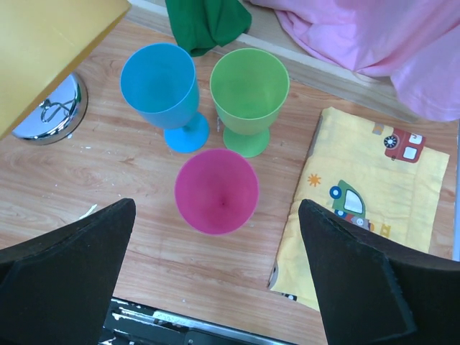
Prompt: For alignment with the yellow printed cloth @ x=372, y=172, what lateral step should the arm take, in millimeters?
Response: 224 millimetres right.

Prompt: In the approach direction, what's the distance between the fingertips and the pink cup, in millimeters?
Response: 128 millimetres.

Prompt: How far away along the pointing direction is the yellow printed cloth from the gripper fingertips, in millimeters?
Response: 187 millimetres.

